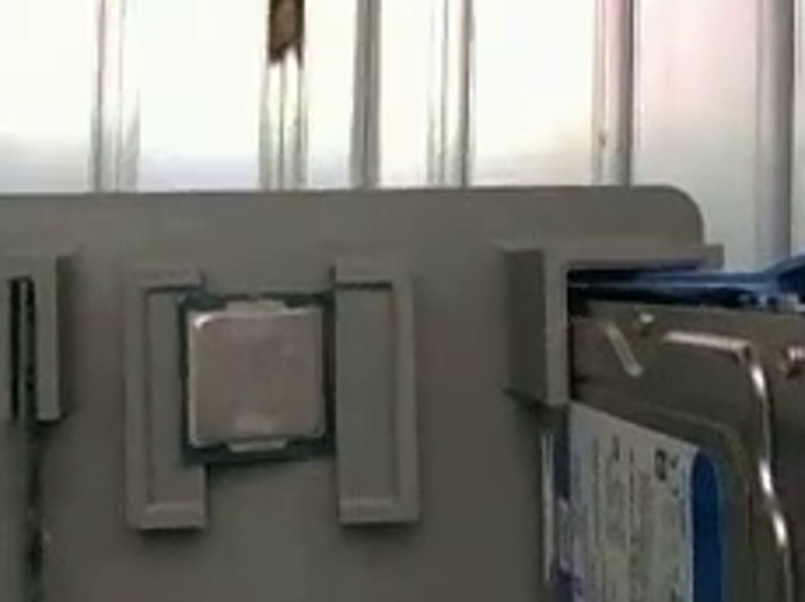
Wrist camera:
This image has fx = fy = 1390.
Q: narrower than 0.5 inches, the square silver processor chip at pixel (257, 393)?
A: nope
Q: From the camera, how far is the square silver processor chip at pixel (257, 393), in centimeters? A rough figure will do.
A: 31 centimeters
